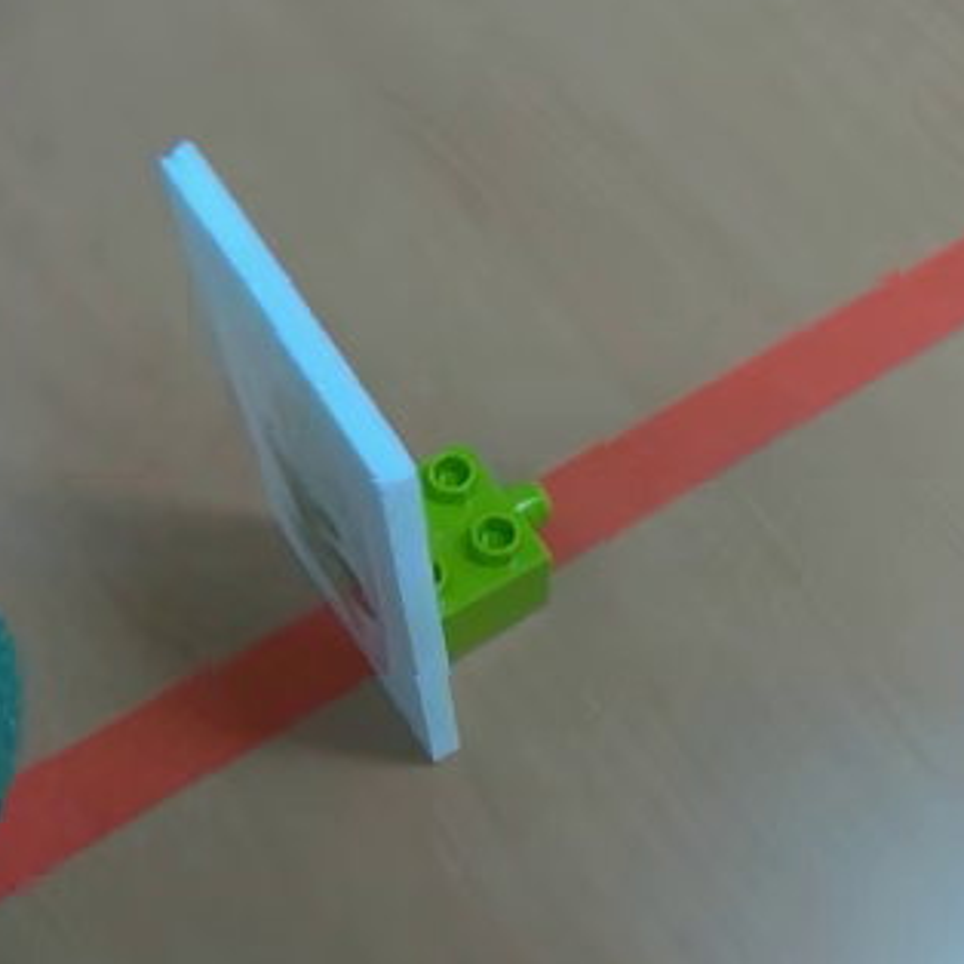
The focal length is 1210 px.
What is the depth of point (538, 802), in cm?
23.5
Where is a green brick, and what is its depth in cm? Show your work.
Position in the image: (492, 557)
Edges: (480, 460), (504, 628)
Apparent span = √((504 − 480)² + (628 − 460)²) = 170 px
Physical span ≈ 3.4 cm
Distance = focal length × physical span / apparent span = 1210 × 3.4 / 170 = 24.2 cm
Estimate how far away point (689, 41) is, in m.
0.327
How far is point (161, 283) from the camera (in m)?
0.288
